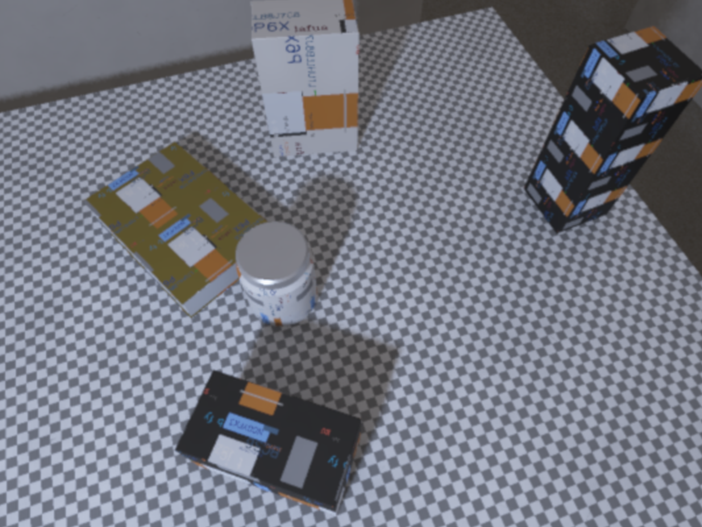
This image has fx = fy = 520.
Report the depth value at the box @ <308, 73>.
Looks like 20.8 inches.

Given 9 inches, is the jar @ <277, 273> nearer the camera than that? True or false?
False

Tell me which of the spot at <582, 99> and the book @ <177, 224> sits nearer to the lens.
The spot at <582, 99>.

